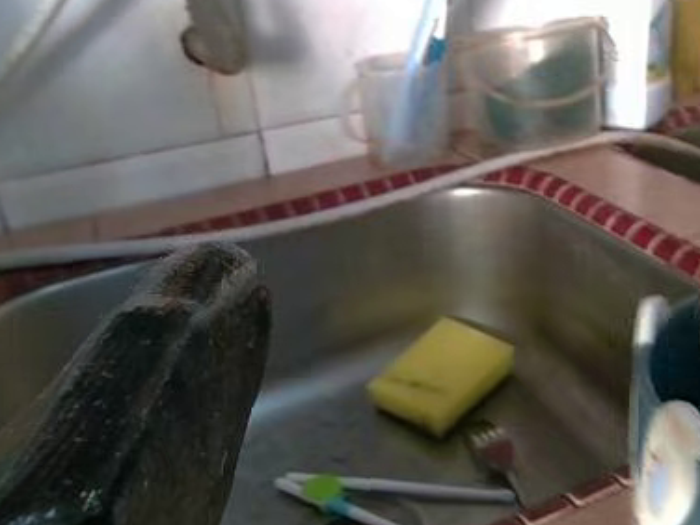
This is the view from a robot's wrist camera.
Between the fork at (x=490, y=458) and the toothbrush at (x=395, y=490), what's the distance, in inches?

Around 2.6 inches

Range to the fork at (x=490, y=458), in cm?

Around 50.4 centimeters

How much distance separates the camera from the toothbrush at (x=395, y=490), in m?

Around 0.495 meters

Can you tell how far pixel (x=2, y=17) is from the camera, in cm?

Around 50.9 centimeters

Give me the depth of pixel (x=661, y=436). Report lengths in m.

Around 0.149 meters

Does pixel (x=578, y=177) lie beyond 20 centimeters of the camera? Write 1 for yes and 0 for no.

1

